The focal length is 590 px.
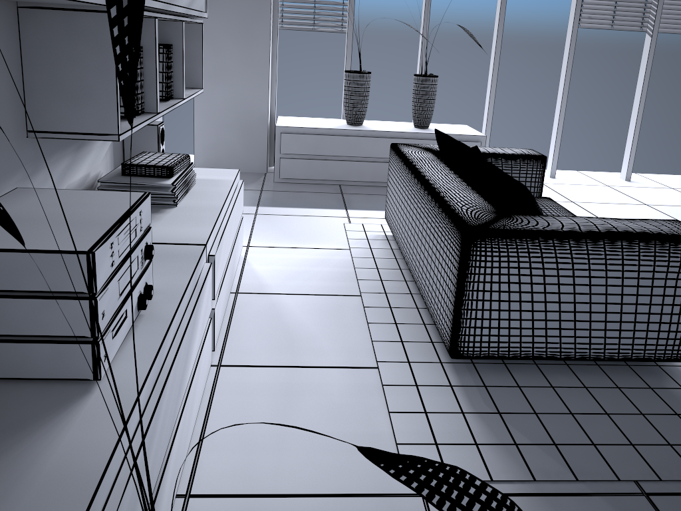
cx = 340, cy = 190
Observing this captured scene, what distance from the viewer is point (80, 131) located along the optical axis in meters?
1.83

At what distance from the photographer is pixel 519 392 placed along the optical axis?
2.00 m

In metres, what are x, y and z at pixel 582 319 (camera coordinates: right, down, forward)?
(0.84, 0.45, 2.05)

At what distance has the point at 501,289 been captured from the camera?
78.6 inches

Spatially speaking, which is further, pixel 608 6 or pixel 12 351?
pixel 608 6

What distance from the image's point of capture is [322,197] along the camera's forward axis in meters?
4.29

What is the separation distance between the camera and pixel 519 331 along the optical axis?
2.04 m

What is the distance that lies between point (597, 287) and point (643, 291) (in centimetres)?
17

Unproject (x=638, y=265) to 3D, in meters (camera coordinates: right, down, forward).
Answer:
(1.02, 0.26, 2.01)

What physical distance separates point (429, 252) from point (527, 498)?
1.03 meters

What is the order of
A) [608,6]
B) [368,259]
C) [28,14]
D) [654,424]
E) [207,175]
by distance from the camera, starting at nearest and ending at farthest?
[28,14] < [654,424] < [207,175] < [368,259] < [608,6]

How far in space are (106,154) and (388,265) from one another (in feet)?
4.84

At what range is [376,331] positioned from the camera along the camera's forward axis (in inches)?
92.8

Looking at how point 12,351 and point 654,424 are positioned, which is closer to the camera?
point 12,351

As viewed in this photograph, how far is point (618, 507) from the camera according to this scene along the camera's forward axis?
1520 millimetres

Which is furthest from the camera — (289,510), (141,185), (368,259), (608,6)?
(608,6)

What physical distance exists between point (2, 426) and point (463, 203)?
165 cm

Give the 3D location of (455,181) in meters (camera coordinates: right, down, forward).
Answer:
(0.51, -0.04, 2.61)

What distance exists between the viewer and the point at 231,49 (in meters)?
4.66

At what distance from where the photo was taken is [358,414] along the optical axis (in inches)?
72.3

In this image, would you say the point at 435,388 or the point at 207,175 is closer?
the point at 435,388

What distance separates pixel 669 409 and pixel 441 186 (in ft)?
3.72

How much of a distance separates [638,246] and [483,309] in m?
0.57
